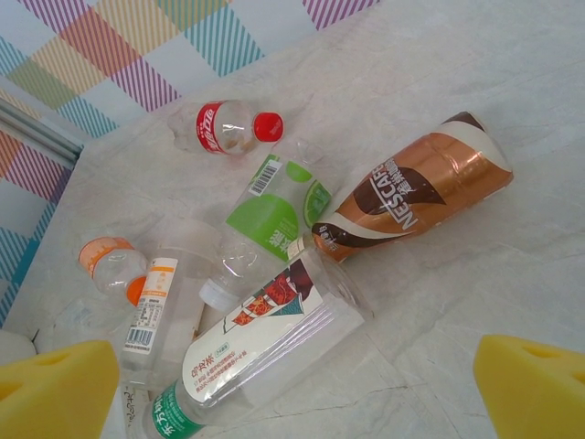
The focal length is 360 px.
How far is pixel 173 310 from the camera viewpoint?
0.31m

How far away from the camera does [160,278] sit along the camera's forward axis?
1.046ft

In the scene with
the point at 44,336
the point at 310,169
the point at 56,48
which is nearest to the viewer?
the point at 310,169

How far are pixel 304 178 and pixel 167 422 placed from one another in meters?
0.21

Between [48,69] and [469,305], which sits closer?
[469,305]

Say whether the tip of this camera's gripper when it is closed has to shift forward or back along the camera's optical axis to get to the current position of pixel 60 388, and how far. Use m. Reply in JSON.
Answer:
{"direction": "back", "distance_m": 0.020}

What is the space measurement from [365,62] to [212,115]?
177mm

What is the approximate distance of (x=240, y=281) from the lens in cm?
29.6

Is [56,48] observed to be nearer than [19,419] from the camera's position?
No

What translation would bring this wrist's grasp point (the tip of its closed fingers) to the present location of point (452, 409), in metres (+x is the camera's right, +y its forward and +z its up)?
(0.096, 0.118, -0.077)

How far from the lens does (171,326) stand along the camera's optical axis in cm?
30.5

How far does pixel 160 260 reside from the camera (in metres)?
0.33

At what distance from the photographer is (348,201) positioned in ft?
0.86

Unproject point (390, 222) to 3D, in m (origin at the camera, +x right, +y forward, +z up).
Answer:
(0.069, 0.241, -0.001)

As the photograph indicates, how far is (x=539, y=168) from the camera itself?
24.7cm

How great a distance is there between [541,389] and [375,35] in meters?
0.42

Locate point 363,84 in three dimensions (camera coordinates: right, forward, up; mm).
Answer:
(79, 378, 144)

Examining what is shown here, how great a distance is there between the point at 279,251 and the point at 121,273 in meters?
0.19

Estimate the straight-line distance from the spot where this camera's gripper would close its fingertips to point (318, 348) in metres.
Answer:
0.15

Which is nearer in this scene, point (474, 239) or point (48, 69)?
point (474, 239)

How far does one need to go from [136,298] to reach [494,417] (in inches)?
13.26

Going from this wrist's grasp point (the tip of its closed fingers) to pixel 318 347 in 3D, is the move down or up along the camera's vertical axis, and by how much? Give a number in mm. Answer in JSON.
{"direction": "down", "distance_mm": 46}

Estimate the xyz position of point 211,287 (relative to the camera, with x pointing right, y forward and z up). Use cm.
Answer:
(-6.4, 30.0, -5.6)

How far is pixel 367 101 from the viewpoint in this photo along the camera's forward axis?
36.4 centimetres

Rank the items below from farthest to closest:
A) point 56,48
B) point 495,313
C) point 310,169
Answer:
1. point 56,48
2. point 310,169
3. point 495,313

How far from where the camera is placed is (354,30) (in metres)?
0.43

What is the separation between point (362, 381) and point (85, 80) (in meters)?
0.64
